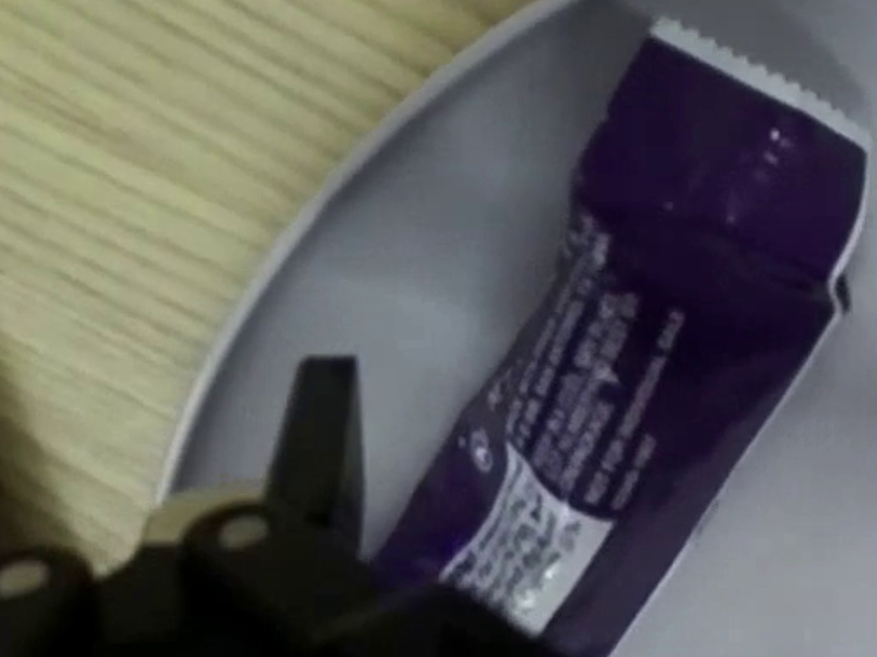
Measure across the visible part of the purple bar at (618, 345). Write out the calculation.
Real span ≈ 3.3 cm
Endpoints: (540, 305), (765, 421)
Span in the image = √((765 − 540)² + (421 − 305)²) = 253 px
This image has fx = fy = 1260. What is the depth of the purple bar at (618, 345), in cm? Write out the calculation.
Depth = focal length × real span / span in the image = 1260 × 3.3 / 253 = 16.4 cm
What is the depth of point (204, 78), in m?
0.186
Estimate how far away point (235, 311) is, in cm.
17.6
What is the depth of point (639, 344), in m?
0.152
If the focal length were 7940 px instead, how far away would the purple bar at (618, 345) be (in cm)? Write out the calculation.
Depth = focal length × real span / span in the image = 7940 × 3.3 / 253 = 103.6 cm
